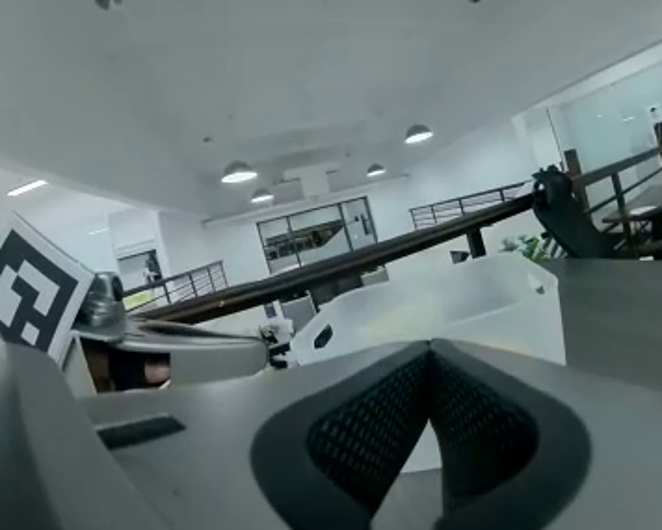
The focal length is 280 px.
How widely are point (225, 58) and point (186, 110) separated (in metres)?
1.275

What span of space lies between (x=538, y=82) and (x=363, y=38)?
2.551 metres

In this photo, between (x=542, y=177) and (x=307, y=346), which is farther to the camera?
(x=542, y=177)

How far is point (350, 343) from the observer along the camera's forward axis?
1.766ft

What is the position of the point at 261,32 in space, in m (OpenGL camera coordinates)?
(-1.045, 2.616, -2.760)

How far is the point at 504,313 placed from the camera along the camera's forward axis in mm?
274

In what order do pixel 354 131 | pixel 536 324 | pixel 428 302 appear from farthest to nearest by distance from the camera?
pixel 354 131 > pixel 428 302 > pixel 536 324

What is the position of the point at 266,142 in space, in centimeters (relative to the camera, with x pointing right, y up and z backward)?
(-140.0, 237.8, -554.1)

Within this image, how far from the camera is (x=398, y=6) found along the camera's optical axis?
241.9cm

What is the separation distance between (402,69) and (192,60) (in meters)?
3.069

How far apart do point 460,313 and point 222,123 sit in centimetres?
521.2

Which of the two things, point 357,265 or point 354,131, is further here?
point 354,131

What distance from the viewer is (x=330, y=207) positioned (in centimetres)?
698.6

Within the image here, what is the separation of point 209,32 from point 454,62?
3.686 meters

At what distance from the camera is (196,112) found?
4120 mm

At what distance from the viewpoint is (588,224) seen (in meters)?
0.954

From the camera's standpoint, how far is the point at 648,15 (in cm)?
84.4

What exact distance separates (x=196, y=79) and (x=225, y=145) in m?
1.990

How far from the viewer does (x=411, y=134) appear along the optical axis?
419.3cm

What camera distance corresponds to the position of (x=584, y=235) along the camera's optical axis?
0.882 meters

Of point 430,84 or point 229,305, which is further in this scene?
point 430,84

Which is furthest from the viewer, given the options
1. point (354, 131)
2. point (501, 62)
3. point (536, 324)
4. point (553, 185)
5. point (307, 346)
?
point (354, 131)

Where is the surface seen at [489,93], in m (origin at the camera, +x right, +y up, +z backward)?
(2.398, 2.704, -3.392)
